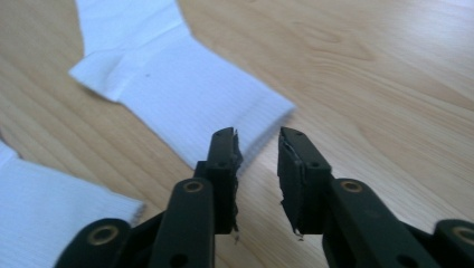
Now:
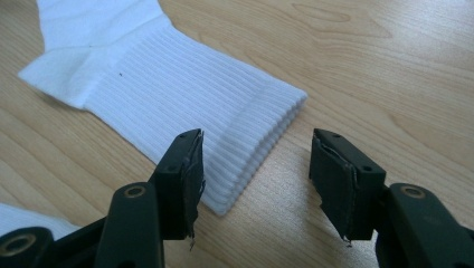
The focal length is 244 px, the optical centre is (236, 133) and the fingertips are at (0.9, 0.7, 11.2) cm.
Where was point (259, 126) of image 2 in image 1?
[255, 128]
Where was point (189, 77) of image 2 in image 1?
[203, 82]
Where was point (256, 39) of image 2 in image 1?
[260, 52]
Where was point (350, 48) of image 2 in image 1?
[337, 67]
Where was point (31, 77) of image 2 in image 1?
[79, 75]
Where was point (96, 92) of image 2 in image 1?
[128, 88]
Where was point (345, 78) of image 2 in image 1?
[329, 93]
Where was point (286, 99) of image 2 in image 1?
[278, 109]
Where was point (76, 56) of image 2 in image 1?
[113, 58]
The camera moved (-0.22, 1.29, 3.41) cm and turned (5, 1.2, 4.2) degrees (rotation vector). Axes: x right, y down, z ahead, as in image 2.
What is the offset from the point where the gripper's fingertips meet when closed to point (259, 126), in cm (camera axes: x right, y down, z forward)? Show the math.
In image 1: (255, 128)
Lens distortion: small
Corrected for the turn = (255, 128) rotated by (-5, -1.2, -4.2) degrees = (250, 148)
Disparity in y = 148 - 126 = 22 px
Pixels from centre = 148 - 133 = 15 px
Depth = (focal length * move down - pixels from centre * move ahead) / disparity = (244 * 1.29 - 15 * 3.41) / 22 = (314.76 - 51.15) / 22 = 263.61 / 22 = 12.0 cm
Right of the camera = (x - centre x) * depth / focal length = (259 - 236) * 12.0 / 244 = 1.1 cm
Down from the camera = (y - centre y) * depth / focal length = (126 - 133) * 12.0 / 244 = -0.3 cm
From the fingertips = (right, down, depth) - fingertips = (1.1, -0.3, 12.0) - (0.9, 0.7, 11.2) = (0.2, -1.0, 0.8) cm
Would closing now pinch that exact spot? maybe
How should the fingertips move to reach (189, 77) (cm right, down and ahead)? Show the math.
In image 1: (203, 82)
Lens distortion: small
Corrected for the turn = (203, 82) rotated by (-5, -1.2, -4.2) degrees = (195, 106)
Disparity in y = 106 - 77 = 29 px
Pixels from centre = 106 - 133 = -27 px
Depth = (focal length * move down - pixels from centre * move ahead) / disparity = (244 * 1.29 - (-27) * 3.41) / 29 = (314.76 - (-92.07)) / 29 = 406.83 / 29 = 14.0 cm
Right of the camera = (x - centre x) * depth / focal length = (189 - 236) * 14.0 / 244 = -2.7 cm
Down from the camera = (y - centre y) * depth / focal length = (77 - 133) * 14.0 / 244 = -3.2 cm
From the fingertips = (right, down, depth) - fingertips = (-2.7, -3.2, 14.0) - (0.9, 0.7, 11.2) = (-3.6, -3.9, 2.8) cm
Would closing now pinch that exact spot? no
